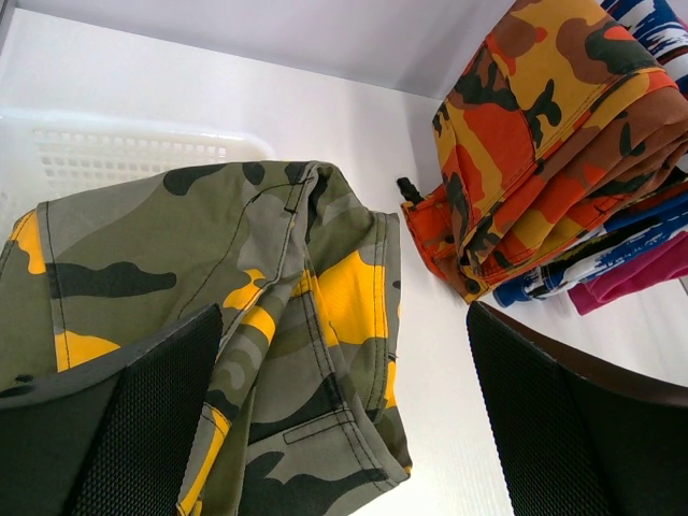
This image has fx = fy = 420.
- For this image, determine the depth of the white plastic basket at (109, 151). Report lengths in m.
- 0.390m.
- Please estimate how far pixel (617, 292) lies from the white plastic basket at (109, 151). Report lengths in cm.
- 56.1cm.
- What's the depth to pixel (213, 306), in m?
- 0.144m.
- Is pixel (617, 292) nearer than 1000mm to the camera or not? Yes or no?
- Yes.
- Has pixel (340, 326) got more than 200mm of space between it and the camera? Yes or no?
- Yes.
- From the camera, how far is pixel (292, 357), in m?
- 0.270m.
